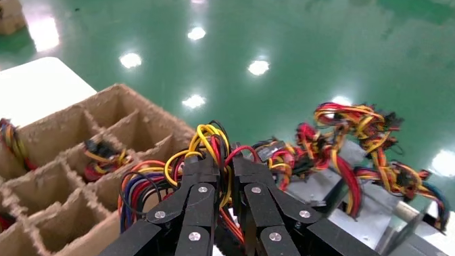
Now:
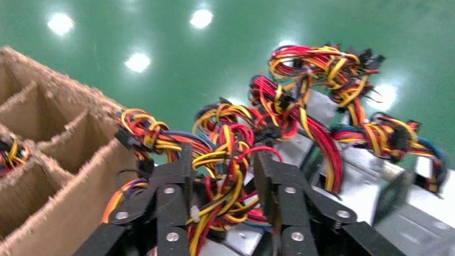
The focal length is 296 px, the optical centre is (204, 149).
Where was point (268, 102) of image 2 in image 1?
[308, 143]
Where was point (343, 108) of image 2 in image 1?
[369, 155]
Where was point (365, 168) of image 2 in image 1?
[382, 203]
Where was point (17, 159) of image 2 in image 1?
[123, 160]
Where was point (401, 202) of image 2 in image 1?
[411, 233]
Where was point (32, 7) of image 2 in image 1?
[117, 48]
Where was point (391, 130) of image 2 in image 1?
[399, 172]
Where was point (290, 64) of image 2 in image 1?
[331, 115]
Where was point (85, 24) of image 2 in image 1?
[154, 65]
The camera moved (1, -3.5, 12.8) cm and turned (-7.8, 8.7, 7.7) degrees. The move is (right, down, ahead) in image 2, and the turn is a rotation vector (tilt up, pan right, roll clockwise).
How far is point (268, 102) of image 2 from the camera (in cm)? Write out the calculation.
Match in image 1: (308, 143)
Lens distortion: small
Without the rotation = (308, 143) rotated by (7.8, -8.7, -7.7) degrees = (257, 93)
Parallax in x = 257 - 268 = -11 px
Pixels from centre = 257 - 204 = 53 px
Depth = (focal length * move right - pixels from centre * move ahead) / parallax = (296 * 1 - 53 * 12.8) / (-11) = (296 - 678.4) / (-11) = -382.4 / (-11) = 34.8 cm
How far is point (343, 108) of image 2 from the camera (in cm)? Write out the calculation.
Match in image 1: (369, 155)
Lens distortion: small
Without the rotation = (369, 155) rotated by (7.8, -8.7, -7.7) degrees = (313, 97)
Parallax in x = 313 - 343 = -30 px
Pixels from centre = 313 - 204 = 109 px
Depth = (focal length * move right - pixels from centre * move ahead) / parallax = (296 * 1 - 109 * 12.8) / (-30) = (296 - 1395.2) / (-30) = -1099.2 / (-30) = 36.6 cm
